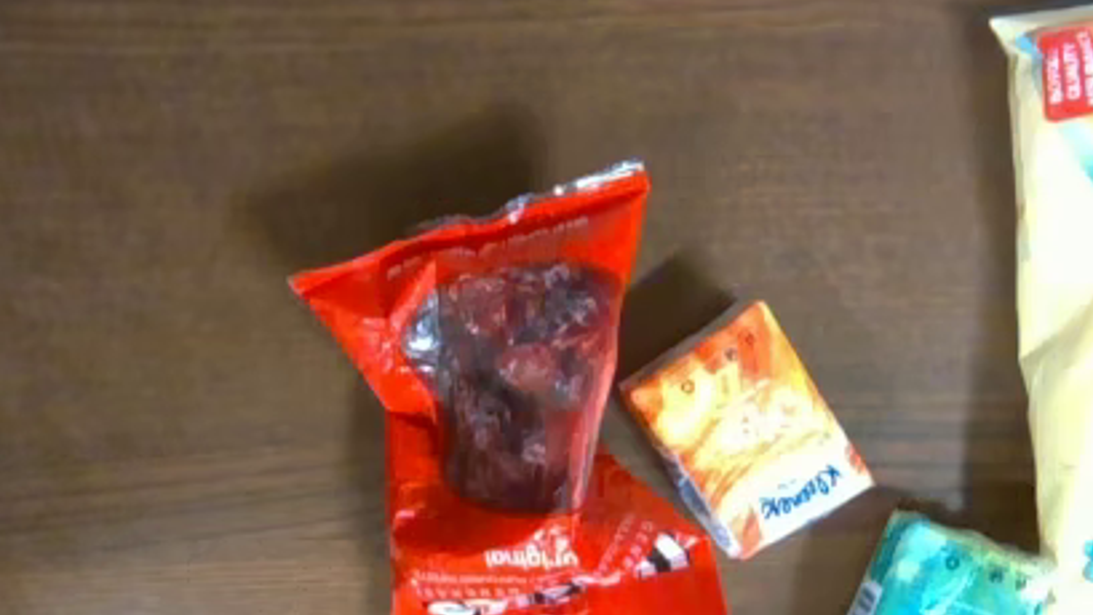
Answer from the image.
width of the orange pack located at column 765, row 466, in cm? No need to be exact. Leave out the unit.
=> 5
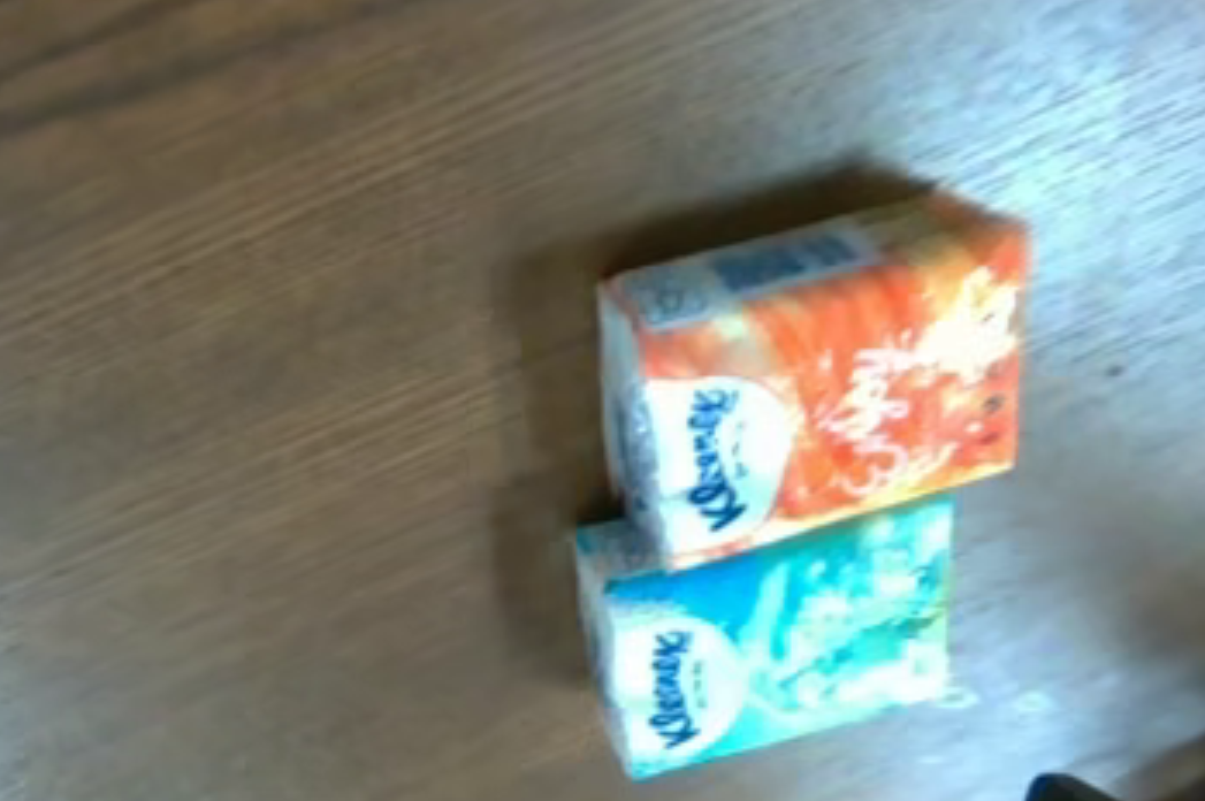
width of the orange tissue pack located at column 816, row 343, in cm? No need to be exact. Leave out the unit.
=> 5
